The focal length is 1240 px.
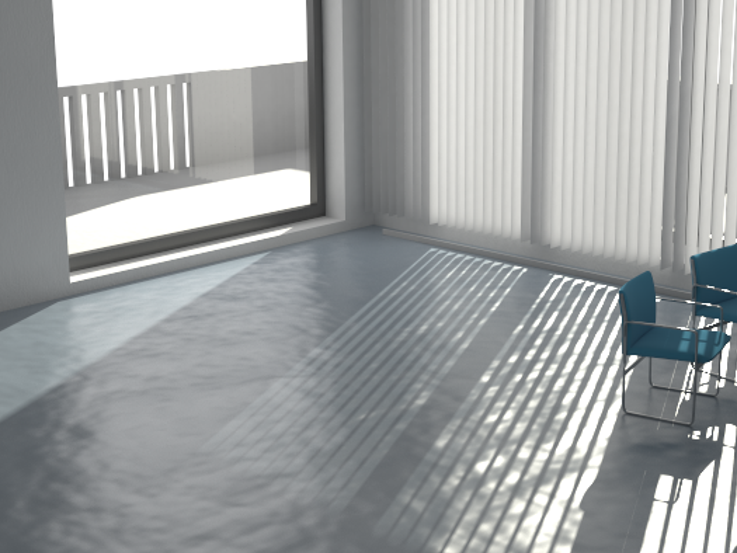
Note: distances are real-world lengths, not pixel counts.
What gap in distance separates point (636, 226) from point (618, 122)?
0.81 meters

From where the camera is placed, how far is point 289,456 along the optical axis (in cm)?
660

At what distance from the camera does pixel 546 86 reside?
32.8 ft

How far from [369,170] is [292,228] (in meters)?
0.94

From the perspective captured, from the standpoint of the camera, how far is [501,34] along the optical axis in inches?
405

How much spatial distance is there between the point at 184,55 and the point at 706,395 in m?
5.19

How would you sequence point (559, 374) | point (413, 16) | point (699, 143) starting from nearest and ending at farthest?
point (559, 374), point (699, 143), point (413, 16)

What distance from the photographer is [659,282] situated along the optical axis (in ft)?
32.2

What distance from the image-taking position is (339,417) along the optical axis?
713 centimetres

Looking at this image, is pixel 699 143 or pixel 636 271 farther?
pixel 636 271

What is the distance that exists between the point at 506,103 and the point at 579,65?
78 cm

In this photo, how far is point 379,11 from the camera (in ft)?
36.3

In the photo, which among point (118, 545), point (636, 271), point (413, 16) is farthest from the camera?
point (413, 16)

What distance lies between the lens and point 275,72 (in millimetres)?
11107

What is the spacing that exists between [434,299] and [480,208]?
1641 mm

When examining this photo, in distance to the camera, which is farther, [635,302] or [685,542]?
[635,302]

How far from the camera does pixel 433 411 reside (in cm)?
722

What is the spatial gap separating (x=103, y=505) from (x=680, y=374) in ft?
12.1

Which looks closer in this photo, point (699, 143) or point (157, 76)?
point (699, 143)

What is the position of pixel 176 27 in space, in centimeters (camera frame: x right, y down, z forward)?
(-160, -208, 1023)

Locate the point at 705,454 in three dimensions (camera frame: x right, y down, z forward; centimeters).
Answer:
(173, 91, 666)

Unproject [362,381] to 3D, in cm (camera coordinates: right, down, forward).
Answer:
(-4, 64, 771)

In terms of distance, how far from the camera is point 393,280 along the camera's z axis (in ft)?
32.7
